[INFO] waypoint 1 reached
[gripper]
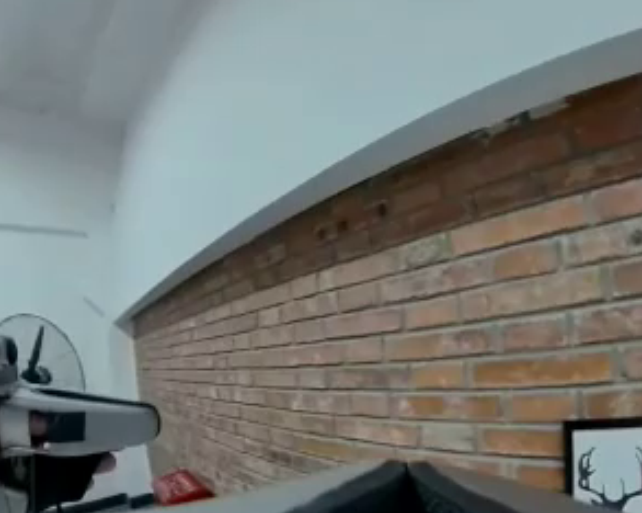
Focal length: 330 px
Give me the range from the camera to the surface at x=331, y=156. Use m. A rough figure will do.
0.62 metres
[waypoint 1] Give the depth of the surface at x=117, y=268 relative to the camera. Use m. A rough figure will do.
2.39 metres
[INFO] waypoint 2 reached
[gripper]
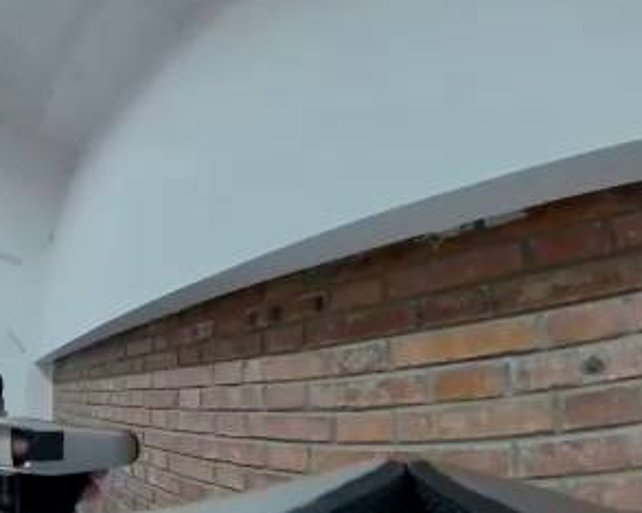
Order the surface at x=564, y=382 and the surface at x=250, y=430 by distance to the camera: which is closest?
the surface at x=564, y=382
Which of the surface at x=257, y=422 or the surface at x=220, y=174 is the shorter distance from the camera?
the surface at x=257, y=422
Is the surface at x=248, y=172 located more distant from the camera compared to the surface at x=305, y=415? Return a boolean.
true
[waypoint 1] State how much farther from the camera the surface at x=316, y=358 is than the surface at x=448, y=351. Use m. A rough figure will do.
0.27 metres
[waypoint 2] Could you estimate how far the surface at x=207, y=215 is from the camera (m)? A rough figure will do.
0.74 metres
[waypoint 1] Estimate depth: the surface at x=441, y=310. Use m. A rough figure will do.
0.56 metres
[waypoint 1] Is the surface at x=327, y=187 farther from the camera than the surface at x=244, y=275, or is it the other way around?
the surface at x=244, y=275
